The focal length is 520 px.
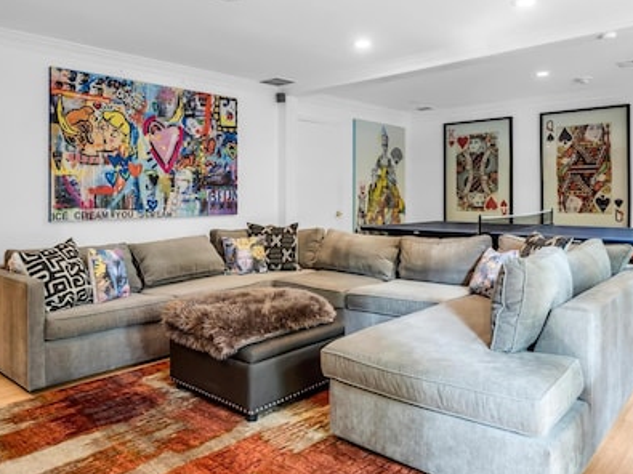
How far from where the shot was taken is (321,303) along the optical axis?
3.20 meters

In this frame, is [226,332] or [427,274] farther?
[427,274]

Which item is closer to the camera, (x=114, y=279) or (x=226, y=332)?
(x=226, y=332)

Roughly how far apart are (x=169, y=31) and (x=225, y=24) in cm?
47

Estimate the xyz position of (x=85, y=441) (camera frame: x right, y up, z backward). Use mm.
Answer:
(-1121, -988, -2660)

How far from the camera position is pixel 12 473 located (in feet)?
7.81

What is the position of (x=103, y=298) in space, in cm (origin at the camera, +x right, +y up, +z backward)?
(-153, -43, -385)

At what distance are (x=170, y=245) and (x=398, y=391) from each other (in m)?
2.84

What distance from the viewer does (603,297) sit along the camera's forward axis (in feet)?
8.18

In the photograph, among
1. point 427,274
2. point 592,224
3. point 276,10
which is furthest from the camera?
point 592,224

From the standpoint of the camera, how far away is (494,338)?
92.2 inches

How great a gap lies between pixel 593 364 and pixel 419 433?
2.71 ft

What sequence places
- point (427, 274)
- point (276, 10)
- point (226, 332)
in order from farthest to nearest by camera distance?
point (427, 274), point (276, 10), point (226, 332)

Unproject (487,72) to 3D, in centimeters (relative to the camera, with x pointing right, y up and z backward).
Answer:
(180, 173, -526)

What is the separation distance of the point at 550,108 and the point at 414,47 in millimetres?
3113

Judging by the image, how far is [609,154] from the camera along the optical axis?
6.10 m

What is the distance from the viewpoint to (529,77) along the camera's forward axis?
545cm

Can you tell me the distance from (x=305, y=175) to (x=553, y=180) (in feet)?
10.5

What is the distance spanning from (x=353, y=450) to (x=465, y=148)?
19.1 ft

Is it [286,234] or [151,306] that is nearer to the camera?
[151,306]

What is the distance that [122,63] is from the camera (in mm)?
4526

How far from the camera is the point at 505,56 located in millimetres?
4227

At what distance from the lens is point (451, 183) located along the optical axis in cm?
765
